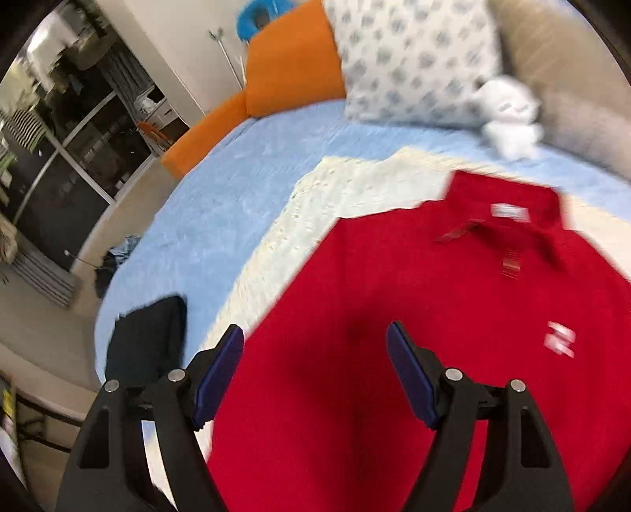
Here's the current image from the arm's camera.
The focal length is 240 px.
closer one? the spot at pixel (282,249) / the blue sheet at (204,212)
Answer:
spot at pixel (282,249)
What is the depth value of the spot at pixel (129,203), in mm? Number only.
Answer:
1879
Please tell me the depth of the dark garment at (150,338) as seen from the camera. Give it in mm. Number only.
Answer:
351
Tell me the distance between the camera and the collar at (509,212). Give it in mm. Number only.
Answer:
189
